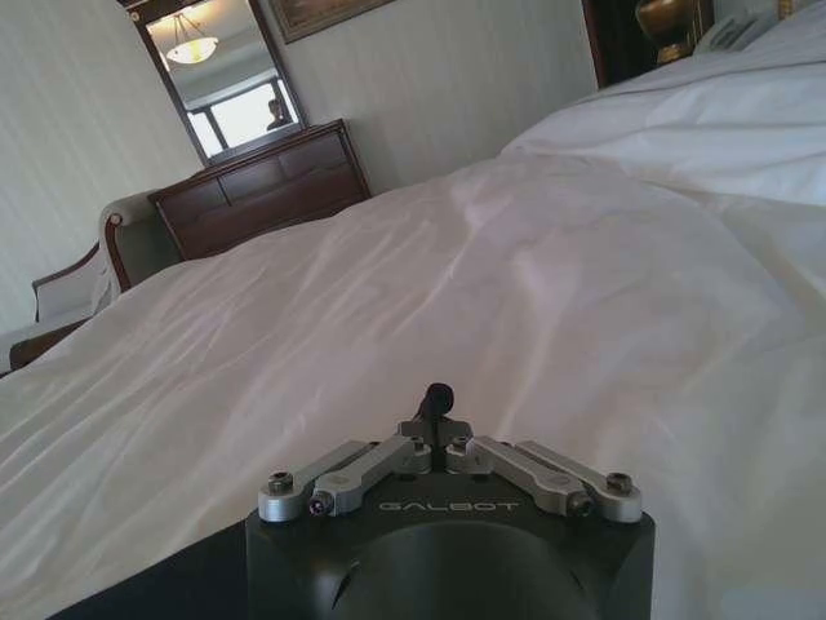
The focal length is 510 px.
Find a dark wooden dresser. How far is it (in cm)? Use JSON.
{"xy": [293, 181], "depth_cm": 279.6}
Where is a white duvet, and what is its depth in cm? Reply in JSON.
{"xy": [621, 315], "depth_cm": 36.7}
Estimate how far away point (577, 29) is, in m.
3.063
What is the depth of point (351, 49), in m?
3.032
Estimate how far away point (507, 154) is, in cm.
130.3
